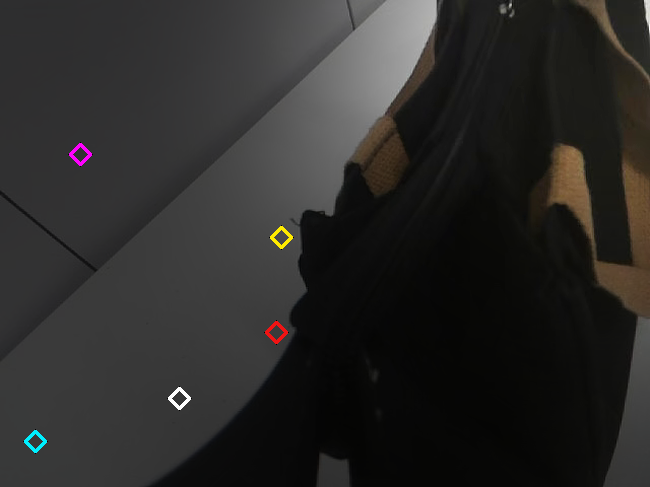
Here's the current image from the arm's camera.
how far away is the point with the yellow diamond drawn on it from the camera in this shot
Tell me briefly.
Depth: 14.2 inches.
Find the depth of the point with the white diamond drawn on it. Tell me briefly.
Depth: 12.1 inches.
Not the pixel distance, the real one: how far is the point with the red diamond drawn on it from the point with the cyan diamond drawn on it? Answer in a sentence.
That's roughly 6.5 inches.
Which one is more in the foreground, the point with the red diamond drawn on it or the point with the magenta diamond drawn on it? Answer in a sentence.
It looks like the point with the red diamond drawn on it is nearer.
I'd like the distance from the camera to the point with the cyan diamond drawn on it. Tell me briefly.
Roughly 12.5 inches.
